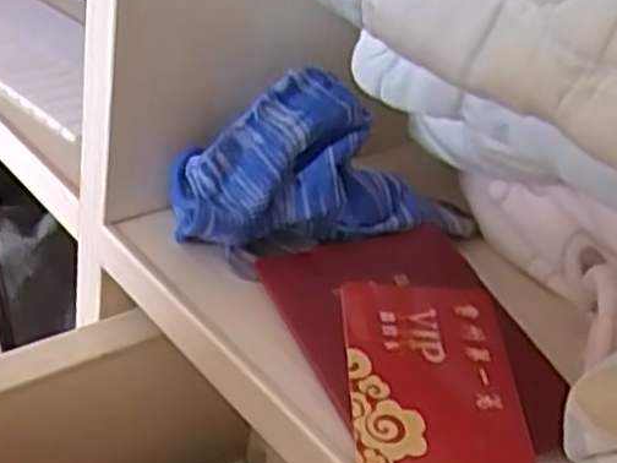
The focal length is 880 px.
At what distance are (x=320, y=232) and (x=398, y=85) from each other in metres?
0.077

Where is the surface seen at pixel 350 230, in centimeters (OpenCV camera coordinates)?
(1.6, 0.0, 35.2)

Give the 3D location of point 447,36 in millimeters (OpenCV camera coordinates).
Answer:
(29, -42, 200)

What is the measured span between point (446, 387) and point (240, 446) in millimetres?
157

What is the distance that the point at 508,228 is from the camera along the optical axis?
375 millimetres

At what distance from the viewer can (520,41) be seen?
18.9 cm

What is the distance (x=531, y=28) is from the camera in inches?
7.35

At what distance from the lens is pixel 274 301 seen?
0.329m

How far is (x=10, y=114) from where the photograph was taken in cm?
42.6

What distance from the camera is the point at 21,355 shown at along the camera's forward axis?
13.23 inches

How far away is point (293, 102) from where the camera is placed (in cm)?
34.5

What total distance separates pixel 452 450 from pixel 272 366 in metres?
0.064

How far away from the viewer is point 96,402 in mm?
355

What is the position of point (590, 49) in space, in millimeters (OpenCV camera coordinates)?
(53, -35, 181)

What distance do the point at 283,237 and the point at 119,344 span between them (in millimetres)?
82

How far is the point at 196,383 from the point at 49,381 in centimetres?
7.6

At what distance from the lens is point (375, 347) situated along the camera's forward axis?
1.006 feet
